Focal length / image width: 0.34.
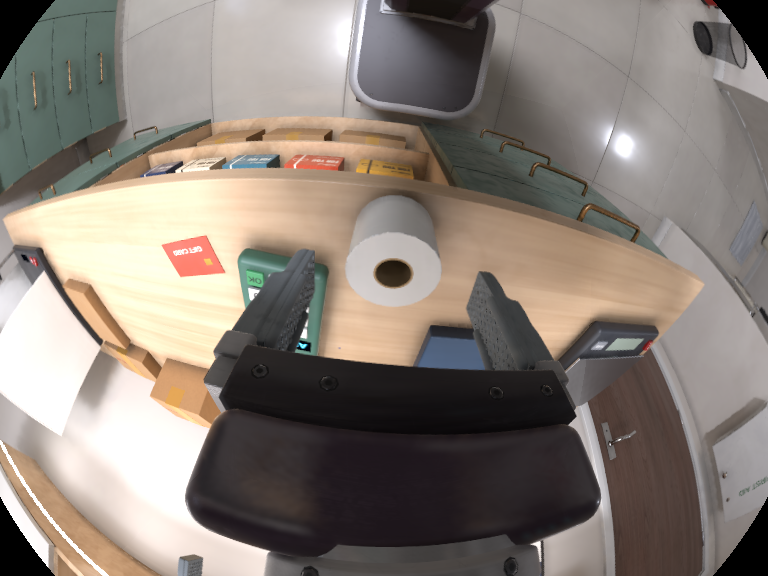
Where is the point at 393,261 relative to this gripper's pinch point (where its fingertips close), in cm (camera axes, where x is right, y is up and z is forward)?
(0.1, 1.8, 6.7)

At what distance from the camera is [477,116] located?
32.97 inches

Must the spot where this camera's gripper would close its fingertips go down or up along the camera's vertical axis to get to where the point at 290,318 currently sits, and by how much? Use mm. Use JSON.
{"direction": "down", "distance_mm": 17}

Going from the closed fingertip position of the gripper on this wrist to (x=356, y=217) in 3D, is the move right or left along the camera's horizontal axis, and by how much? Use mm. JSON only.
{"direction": "left", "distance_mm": 31}

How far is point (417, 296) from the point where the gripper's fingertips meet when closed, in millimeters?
55

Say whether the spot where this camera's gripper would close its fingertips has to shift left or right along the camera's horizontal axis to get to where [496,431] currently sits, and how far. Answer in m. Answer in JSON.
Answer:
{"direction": "right", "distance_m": 0.021}

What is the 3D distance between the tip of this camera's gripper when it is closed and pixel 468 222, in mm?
111

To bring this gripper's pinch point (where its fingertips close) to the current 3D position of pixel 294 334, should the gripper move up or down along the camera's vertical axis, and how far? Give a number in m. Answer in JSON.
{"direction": "down", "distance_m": 0.026}

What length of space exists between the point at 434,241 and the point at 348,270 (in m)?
0.07

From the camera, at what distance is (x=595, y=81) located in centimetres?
60.9

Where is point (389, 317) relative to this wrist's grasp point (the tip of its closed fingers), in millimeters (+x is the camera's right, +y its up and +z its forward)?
(0, -40, 161)

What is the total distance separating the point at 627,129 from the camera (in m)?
0.71

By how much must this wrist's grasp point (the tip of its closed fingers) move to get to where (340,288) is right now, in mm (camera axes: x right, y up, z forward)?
(-54, -5, 131)

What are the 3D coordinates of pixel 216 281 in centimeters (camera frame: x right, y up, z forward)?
(-21.0, 0.8, 28.5)

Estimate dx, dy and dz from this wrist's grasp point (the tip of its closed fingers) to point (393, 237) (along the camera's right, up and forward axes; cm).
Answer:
(-0.1, 2.8, 1.4)

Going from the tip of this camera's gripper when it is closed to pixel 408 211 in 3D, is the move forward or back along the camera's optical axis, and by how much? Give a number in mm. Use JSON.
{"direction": "forward", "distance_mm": 36}

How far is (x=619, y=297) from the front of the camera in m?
0.28

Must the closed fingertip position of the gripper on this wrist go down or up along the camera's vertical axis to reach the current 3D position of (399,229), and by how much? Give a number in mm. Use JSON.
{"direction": "up", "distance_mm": 34}

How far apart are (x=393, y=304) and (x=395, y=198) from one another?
0.09m

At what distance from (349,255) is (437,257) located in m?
0.06
